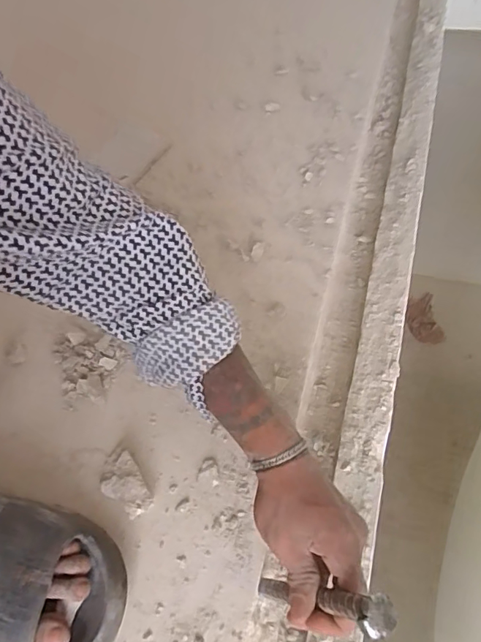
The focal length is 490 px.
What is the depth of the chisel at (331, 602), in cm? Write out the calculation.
Opposite edges: (262, 578), (392, 631)
True size ≈ 11.7 cm
Size in the image = √((392 - 262)² + (631 - 578)²) = 140 px
Depth = focal length · true size / size in the image = 490 · 11.7 / 140 = 41.0 cm
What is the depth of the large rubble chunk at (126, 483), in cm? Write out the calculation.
Opposite edges: (108, 456), (144, 513)
True size ≈ 6.8 cm
Size in the image = √((144 - 108)² + (513 - 456)²) = 67 px
Depth = focal length · true size / size in the image = 490 · 6.8 / 67 = 49.7 cm
